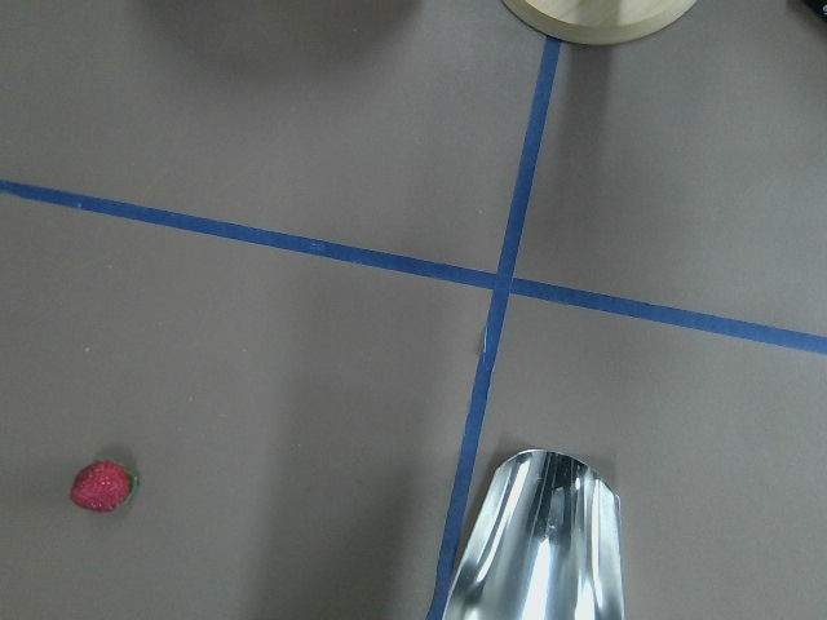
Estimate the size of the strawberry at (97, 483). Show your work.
Real span ≈ 3.2 cm
Opposite edges: (78, 471), (123, 500)
Span in pixels = √((123 - 78)² + (500 - 471)²) = 54 px
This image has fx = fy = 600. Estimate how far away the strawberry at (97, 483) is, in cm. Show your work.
Depth = focal length × real span / span in pixels = 600 × 3.2 / 54 = 35.6 cm
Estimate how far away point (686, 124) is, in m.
0.362
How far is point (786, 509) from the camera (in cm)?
34.3
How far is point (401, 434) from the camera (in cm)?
36.9
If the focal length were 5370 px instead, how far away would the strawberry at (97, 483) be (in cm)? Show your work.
Depth = focal length × real span / span in pixels = 5370 × 3.2 / 54 = 318.2 cm
